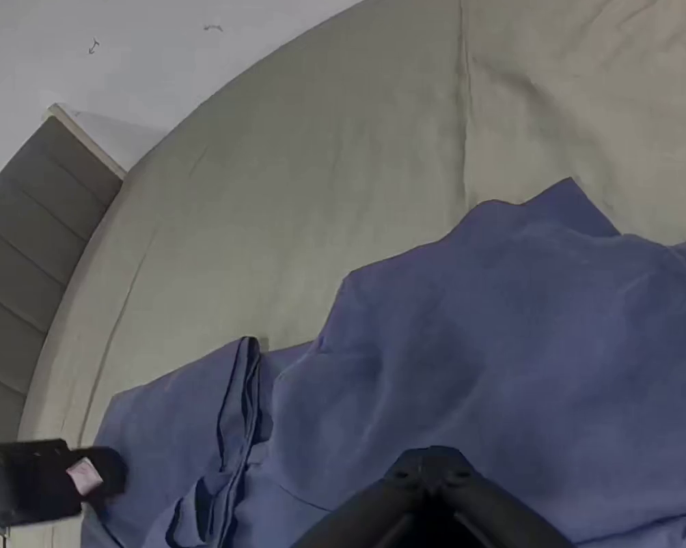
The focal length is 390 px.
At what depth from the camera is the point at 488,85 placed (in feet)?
1.018

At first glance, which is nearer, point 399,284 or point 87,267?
point 399,284

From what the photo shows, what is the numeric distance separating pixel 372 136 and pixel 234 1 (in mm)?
863

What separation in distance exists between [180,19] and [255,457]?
1.152m

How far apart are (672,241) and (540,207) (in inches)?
3.06

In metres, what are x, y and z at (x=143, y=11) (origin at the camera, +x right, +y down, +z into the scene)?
(-0.603, -0.731, 0.866)

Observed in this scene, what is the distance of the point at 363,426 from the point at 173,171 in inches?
28.54

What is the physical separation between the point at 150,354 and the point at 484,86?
0.419 metres

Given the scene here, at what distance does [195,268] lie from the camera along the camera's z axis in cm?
41.4

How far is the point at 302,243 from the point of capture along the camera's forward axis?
0.320 meters

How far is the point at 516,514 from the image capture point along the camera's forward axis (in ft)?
0.210

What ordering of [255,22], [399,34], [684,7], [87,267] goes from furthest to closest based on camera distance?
[255,22], [87,267], [399,34], [684,7]

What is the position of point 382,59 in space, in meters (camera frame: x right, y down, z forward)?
(0.042, -0.292, 0.480)

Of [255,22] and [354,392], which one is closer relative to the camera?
[354,392]

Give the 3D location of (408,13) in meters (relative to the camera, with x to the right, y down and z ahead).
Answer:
(0.090, -0.455, 0.575)

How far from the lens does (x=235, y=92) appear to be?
2.855 feet

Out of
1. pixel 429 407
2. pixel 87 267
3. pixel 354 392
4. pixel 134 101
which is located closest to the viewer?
pixel 429 407

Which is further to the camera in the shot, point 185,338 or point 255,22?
point 255,22

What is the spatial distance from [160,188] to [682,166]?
2.659 feet

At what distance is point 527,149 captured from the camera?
240 mm

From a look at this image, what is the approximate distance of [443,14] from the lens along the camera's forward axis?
492 mm

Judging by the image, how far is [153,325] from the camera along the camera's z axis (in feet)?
1.333

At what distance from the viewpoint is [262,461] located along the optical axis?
0.200 meters
